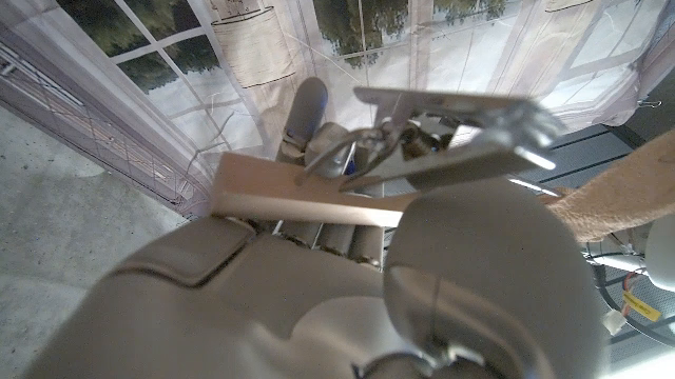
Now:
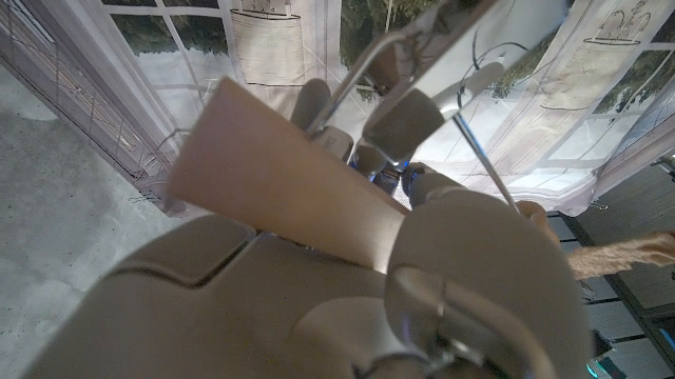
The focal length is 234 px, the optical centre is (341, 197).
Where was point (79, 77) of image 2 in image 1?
[109, 128]
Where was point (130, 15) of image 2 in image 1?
[132, 59]
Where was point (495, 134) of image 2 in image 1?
[500, 59]
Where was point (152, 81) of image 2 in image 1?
[165, 113]
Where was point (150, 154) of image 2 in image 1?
[182, 179]
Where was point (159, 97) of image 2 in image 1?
[175, 125]
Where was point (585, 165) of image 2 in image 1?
[619, 61]
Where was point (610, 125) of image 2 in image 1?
[638, 5]
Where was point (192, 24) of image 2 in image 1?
[183, 49]
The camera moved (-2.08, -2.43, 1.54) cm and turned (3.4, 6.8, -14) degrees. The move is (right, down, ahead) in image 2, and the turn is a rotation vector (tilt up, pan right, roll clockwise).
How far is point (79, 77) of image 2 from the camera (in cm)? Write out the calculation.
Same point in image 1: (109, 128)
Lens distortion: small, but non-square pixels can throw off triangulation
Depth ≈ 42.1 cm
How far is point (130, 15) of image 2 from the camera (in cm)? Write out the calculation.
Same point in image 1: (132, 59)
Lens distortion: small, but non-square pixels can throw off triangulation
Depth ≈ 36.4 cm
